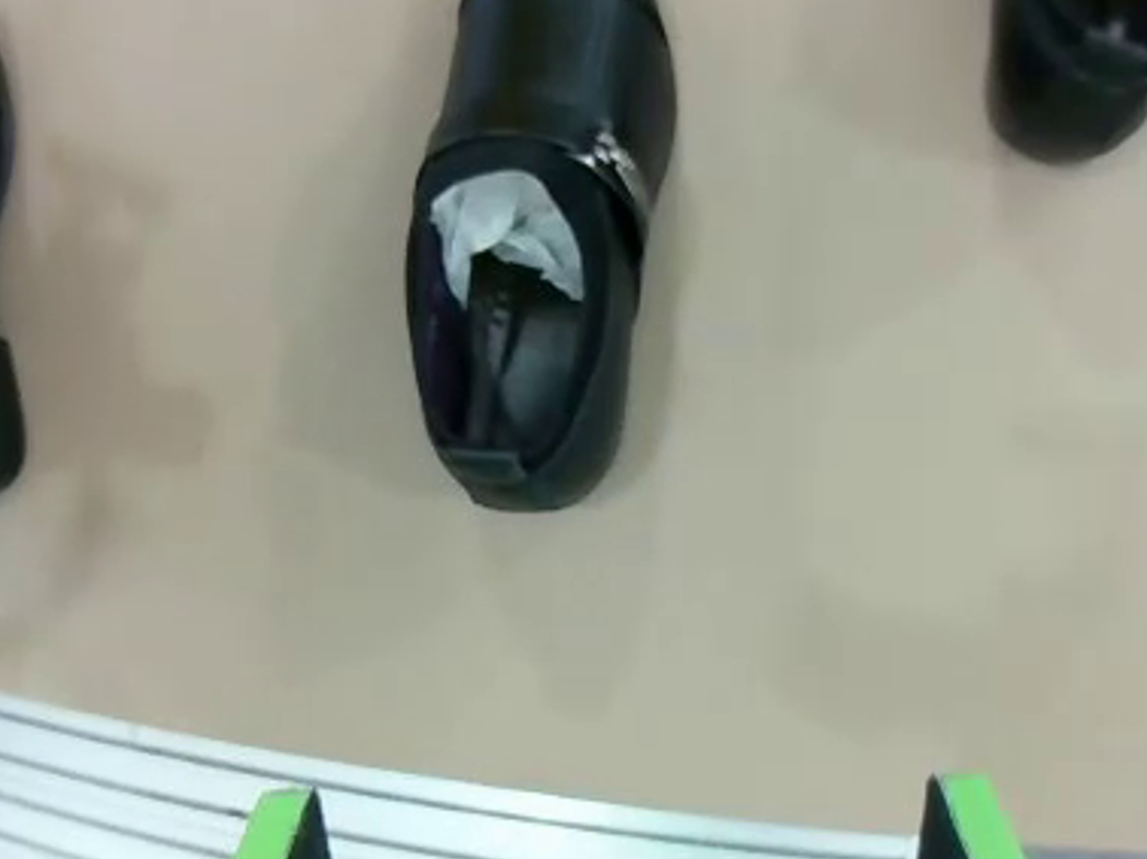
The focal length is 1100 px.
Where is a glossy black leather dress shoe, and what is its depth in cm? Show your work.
Location: (559, 77)
Edges: (426, 163), (650, 203)
Size in pixels = sqrt((650 - 426)^2 + (203 - 163)^2) = 228 px
Actual size: about 7.9 cm
Distance from the camera = focal length * actual size / size in pixels = 1100 * 7.9 / 228 = 38.1 cm
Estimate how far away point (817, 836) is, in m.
0.583
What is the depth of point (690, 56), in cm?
43.9
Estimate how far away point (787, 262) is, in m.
0.437
